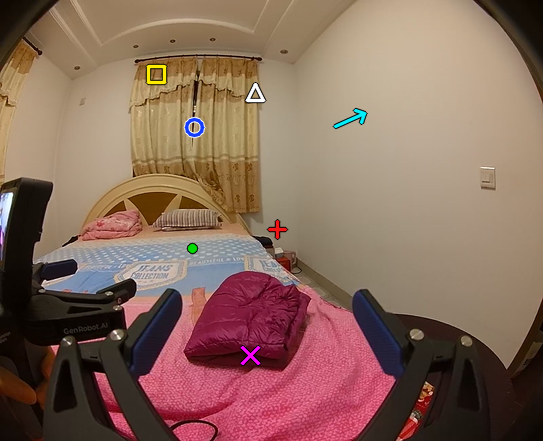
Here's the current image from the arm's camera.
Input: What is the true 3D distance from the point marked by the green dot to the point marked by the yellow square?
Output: 2.19 metres.
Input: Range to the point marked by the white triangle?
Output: 2.09 metres.
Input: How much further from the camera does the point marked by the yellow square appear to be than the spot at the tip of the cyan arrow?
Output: 0.46 metres.
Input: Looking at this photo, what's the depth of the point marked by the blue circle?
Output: 1.96 metres.
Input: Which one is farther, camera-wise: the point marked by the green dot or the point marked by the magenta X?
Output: The point marked by the green dot.
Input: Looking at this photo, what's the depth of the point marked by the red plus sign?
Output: 2.46 metres.
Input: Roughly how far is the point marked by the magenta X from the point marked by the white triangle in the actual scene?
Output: 2.58 metres.
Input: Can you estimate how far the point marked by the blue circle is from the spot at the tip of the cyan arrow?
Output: 1.69 metres.
